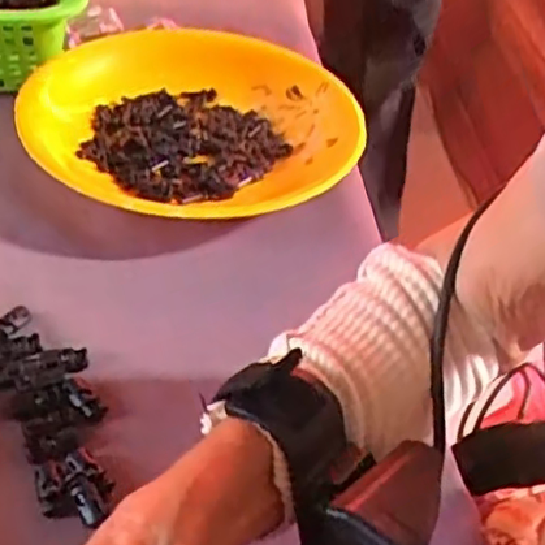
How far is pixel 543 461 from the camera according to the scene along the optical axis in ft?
1.541

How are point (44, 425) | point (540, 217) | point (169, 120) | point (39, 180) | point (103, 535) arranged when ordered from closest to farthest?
point (103, 535) < point (540, 217) < point (44, 425) < point (39, 180) < point (169, 120)

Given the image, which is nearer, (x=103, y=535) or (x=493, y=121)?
(x=103, y=535)

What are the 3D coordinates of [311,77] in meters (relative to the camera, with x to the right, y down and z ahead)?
(0.029, -0.152, 0.659)

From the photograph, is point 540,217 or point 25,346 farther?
point 25,346

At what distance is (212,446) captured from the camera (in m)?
0.262

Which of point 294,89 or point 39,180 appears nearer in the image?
point 39,180

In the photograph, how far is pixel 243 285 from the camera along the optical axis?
0.567 metres

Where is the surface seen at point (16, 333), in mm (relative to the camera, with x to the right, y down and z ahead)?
(-148, 35, 446)

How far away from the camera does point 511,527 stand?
394 millimetres

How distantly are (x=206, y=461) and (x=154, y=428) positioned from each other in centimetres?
16.9

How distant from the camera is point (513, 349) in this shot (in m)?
0.361

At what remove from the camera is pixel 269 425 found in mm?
276

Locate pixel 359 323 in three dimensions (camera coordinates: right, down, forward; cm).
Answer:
(3.6, 2.2, 33.7)

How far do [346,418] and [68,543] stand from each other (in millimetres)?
155

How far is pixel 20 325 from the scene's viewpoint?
450 millimetres

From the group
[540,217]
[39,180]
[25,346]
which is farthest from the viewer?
[39,180]

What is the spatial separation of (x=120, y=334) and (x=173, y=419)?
0.400 ft

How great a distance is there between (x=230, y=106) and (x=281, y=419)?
0.431 m

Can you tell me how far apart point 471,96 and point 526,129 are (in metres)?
0.120

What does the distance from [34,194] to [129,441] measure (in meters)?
0.230

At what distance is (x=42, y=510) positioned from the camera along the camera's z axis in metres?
0.365

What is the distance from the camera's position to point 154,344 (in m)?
0.541
